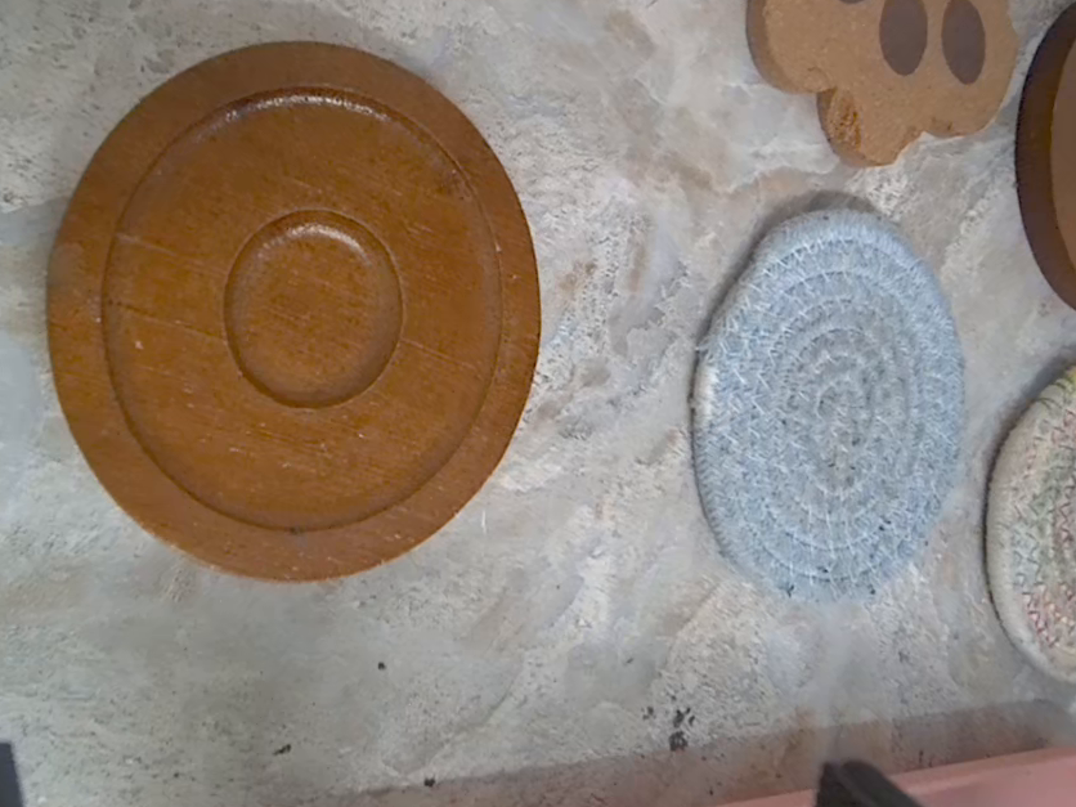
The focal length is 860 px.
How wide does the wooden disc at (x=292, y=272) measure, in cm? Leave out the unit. 10.8
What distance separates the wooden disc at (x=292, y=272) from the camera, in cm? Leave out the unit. 19.0
